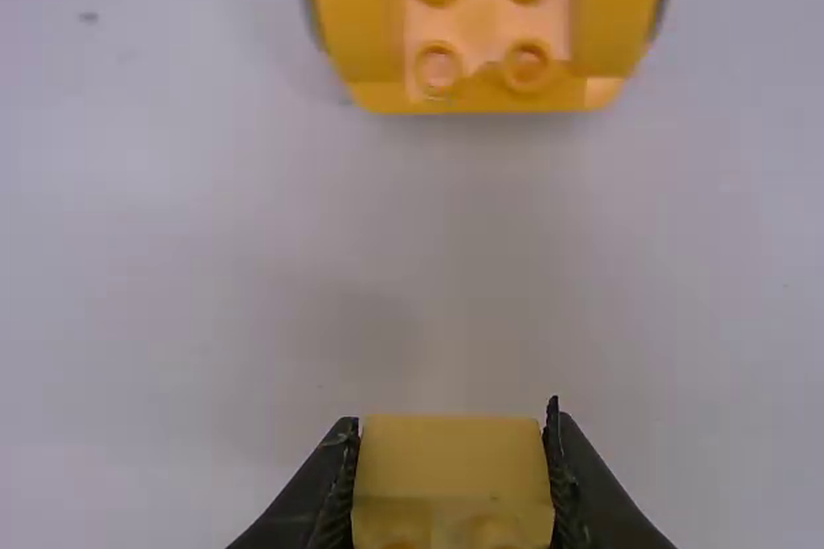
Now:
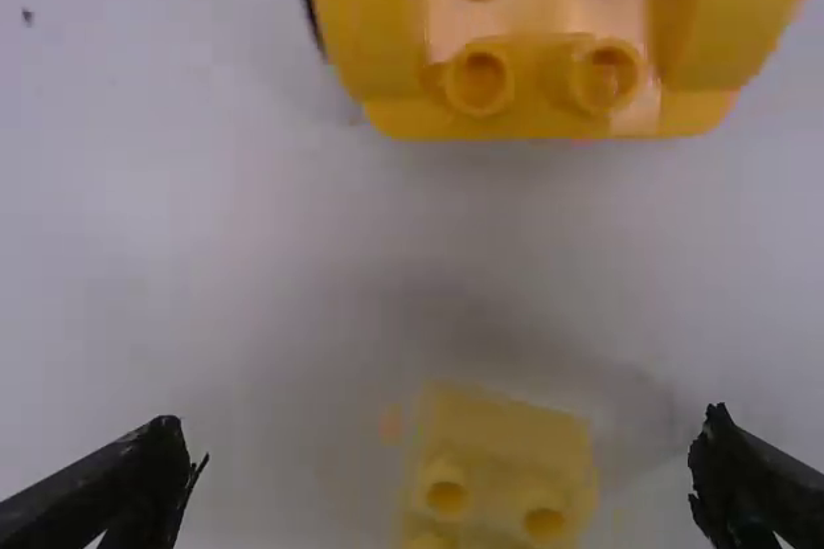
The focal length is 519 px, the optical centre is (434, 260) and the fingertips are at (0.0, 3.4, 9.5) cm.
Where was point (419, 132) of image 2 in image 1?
[395, 109]
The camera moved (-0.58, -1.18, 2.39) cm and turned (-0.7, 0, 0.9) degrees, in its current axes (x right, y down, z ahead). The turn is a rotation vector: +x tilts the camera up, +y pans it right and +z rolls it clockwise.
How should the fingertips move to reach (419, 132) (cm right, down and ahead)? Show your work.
Same point in image 1: (395, 109)
Lens distortion: small
Corrected for the turn = (395, 109) rotated by (0.7, 0, -0.9) degrees = (392, 103)
Parallax in y = 103 - 132 = -29 px
Pixels from centre = 103 - 260 = -157 px
Depth = (focal length * move down - pixels from centre * move ahead) / parallax = (519 * (-1.18) - (-157) * 2.39) / (-29) = (-612.42 - (-375.23)) / (-29) = -237.19 / (-29) = 8.2 cm
Right of the camera = (x - centre x) * depth / focal length = (419 - 434) * 8.2 / 519 = -0.2 cm
Down from the camera = (y - centre y) * depth / focal length = (132 - 260) * 8.2 / 519 = -2.0 cm
From the fingertips = (right, down, depth) - fingertips = (-0.2, -2.0, 8.2) - (0.0, 3.4, 9.5) = (-0.2, -5.4, -1.3) cm
Would the fingertips close on that exact spot? no
